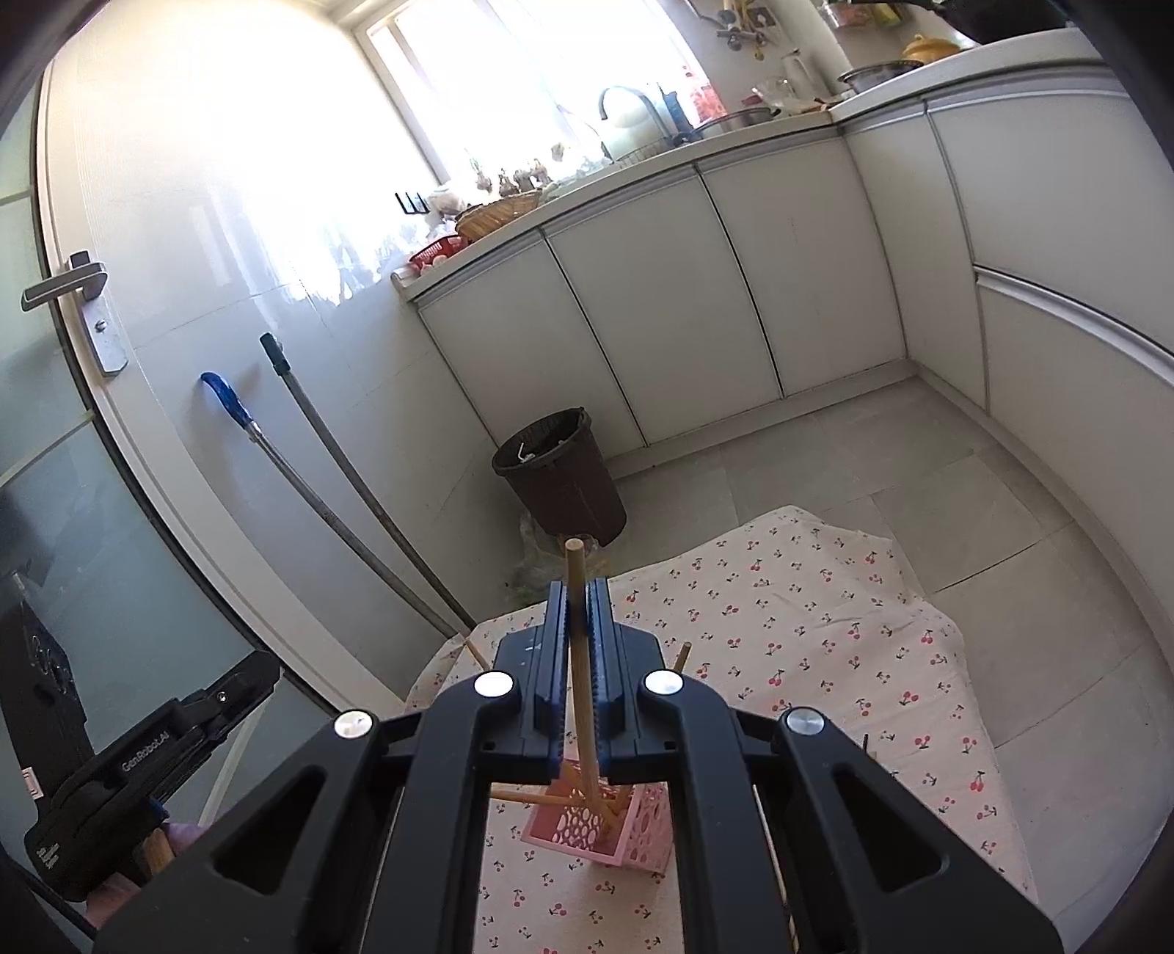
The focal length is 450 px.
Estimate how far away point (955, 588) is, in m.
0.533
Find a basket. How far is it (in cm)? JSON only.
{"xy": [483, 220], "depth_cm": 104.7}
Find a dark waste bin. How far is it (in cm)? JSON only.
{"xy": [552, 461], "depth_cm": 97.1}
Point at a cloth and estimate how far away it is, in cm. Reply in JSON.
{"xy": [792, 610], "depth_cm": 40.3}
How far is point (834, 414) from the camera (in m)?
1.090
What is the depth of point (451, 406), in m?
1.156
